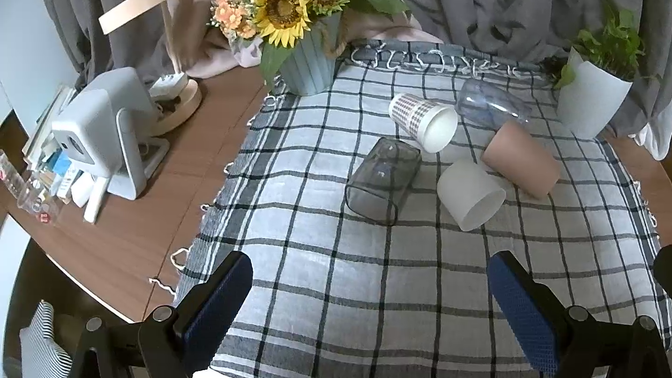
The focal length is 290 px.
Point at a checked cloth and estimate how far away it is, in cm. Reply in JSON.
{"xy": [356, 311], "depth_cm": 27.3}
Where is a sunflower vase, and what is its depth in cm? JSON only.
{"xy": [307, 70], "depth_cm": 48.2}
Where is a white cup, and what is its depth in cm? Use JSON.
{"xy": [472, 194], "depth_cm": 29.7}
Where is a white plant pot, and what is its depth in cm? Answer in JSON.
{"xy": [589, 102], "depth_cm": 39.5}
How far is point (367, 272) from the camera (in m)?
0.302
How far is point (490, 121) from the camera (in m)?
0.448
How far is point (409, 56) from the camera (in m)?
0.579
